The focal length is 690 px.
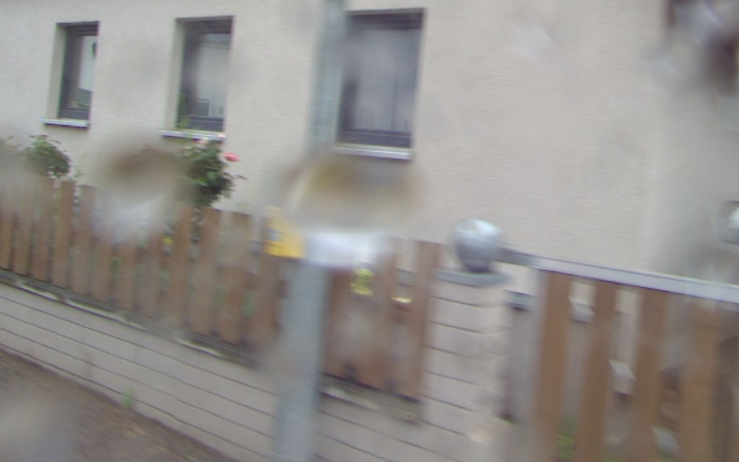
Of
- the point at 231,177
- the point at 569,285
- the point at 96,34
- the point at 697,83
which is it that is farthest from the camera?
the point at 96,34

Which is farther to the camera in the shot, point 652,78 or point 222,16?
point 222,16

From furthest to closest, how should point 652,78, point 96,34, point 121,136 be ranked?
point 96,34, point 121,136, point 652,78

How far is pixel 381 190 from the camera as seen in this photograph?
16.2ft

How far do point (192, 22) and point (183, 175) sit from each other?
1.93 meters

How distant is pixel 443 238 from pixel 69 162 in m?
4.42

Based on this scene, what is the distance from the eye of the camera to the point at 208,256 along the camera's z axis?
203 inches

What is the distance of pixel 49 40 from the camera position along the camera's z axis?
307 inches

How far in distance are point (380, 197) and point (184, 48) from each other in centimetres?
270

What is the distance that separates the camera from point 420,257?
472cm

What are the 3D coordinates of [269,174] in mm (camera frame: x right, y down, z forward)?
(-767, -440, 5665)

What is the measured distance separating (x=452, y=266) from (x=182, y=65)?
3434mm

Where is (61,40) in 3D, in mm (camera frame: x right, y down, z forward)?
(-3163, -1933, 7762)

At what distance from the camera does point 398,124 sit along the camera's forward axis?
76.8 feet

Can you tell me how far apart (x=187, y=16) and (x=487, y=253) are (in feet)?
15.5

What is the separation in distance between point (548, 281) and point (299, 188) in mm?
2213

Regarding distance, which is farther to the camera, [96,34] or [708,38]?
[96,34]

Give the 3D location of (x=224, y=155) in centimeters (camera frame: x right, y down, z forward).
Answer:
(-116, -60, 593)

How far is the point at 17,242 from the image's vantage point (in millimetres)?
4569

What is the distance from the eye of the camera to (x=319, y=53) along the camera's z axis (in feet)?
17.5

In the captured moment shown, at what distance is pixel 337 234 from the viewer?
2.88 metres

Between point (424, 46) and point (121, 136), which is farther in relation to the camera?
point (121, 136)

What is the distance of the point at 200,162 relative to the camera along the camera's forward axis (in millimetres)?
5063
